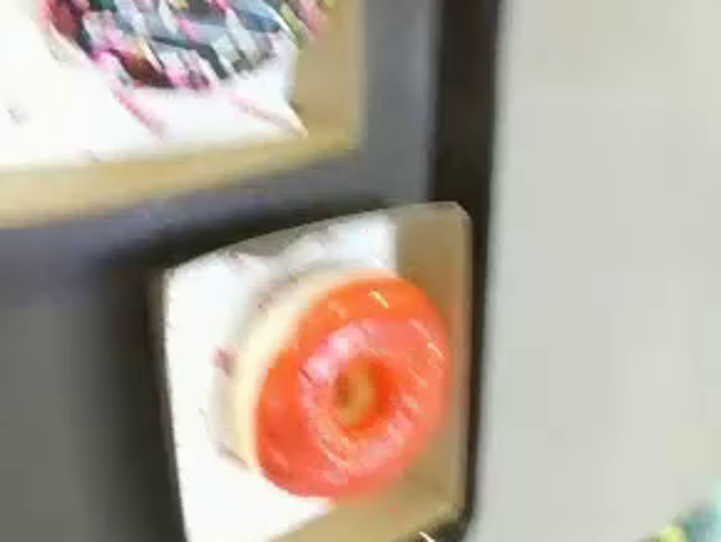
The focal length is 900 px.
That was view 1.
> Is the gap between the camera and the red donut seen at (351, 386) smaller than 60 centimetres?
yes
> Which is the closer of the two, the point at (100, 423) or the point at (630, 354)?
the point at (100, 423)
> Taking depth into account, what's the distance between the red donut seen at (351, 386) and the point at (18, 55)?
17.1 centimetres
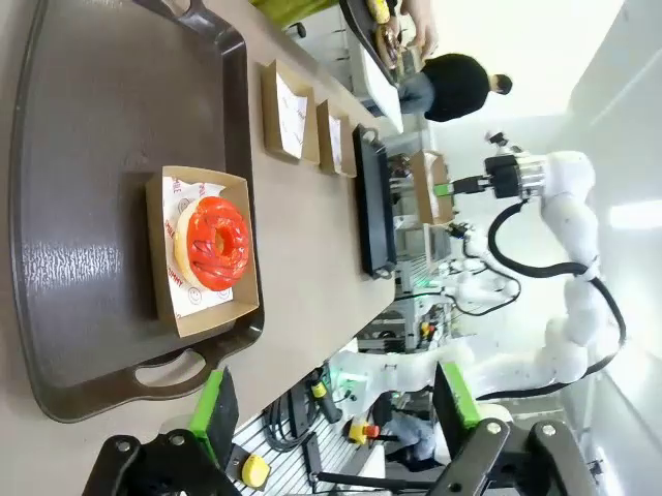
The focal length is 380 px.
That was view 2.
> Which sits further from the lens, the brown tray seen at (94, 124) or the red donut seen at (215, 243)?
the red donut
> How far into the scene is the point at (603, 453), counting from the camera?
260.8 centimetres
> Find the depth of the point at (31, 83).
19.2 centimetres
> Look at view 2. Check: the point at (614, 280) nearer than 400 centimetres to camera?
yes
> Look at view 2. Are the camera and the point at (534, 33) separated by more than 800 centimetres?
no
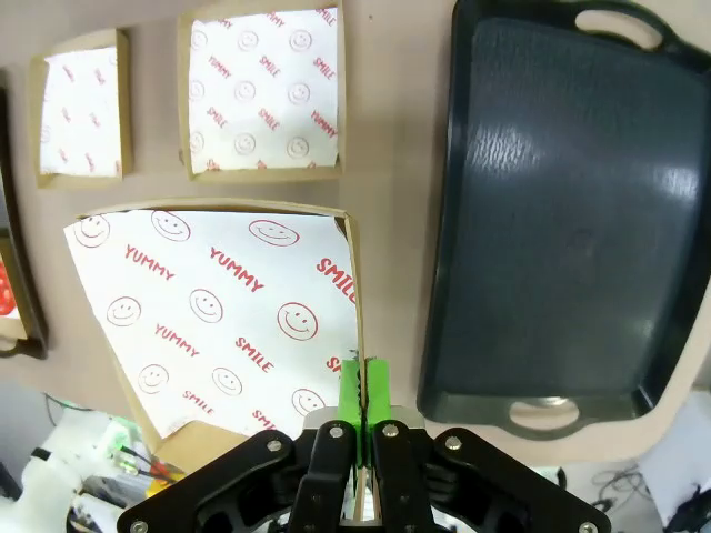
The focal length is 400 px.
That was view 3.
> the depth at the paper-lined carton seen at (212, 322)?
16.0 centimetres
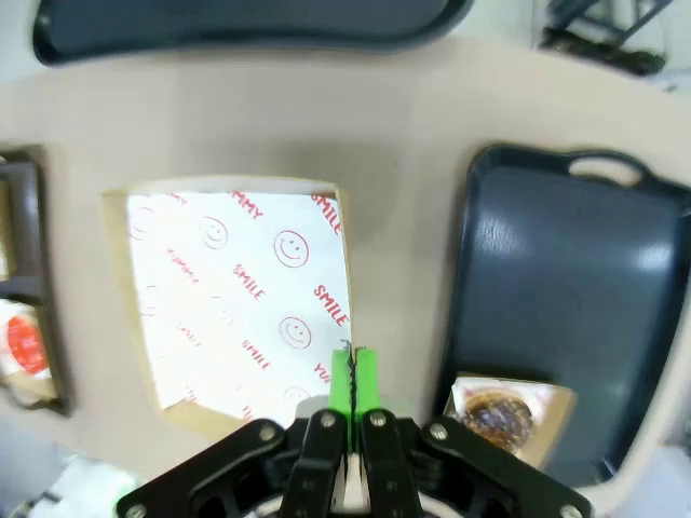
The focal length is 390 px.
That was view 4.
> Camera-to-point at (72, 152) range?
37.0 centimetres
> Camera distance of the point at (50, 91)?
35.4 centimetres
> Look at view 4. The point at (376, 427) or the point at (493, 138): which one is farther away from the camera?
the point at (493, 138)
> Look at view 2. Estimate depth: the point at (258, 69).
50.8 centimetres
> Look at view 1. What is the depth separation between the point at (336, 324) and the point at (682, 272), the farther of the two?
20.2 centimetres
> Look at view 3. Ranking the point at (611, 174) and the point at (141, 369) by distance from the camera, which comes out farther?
the point at (611, 174)
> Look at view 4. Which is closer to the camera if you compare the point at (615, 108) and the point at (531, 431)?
the point at (615, 108)
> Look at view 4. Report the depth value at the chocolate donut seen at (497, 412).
35.6 centimetres
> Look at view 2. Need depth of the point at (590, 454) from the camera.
291.2 centimetres
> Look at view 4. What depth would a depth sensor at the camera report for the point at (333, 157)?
34.6 centimetres
